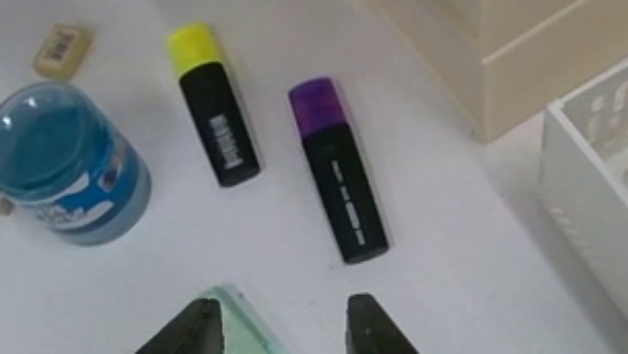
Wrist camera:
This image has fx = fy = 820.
Hey, can you tell me if the blue-lidded jar at (54, 153) is wider than 100 millimeters?
Answer: no
Which vertical direction in the frame gets the blue-lidded jar at (54, 153) over to the small eraser at (64, 50)?
Answer: up
which way would the small eraser at (64, 50) have to go, left or right, to be in the middle of the frame horizontally?
Answer: right
